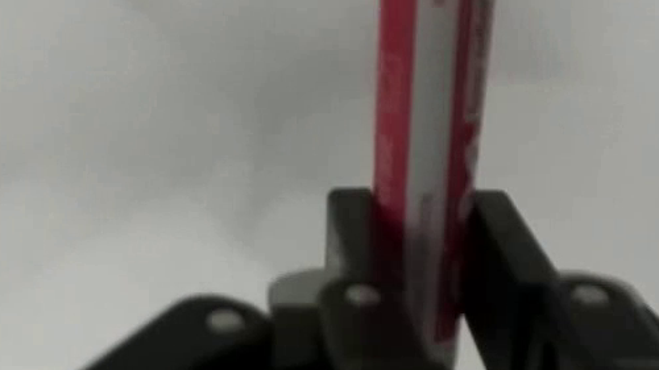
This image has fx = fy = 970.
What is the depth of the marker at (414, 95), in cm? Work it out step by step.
Real size ≈ 1.7 cm
Opposite edges: (376, 93), (482, 100)
Size in pixels = √((482 - 376)² + (100 - 93)²) = 106 px
Depth = focal length × real size / size in pixels = 970 × 1.7 / 106 = 15.6 cm
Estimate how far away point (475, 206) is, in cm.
15.9
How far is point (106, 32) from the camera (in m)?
0.302
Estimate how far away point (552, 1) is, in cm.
27.8
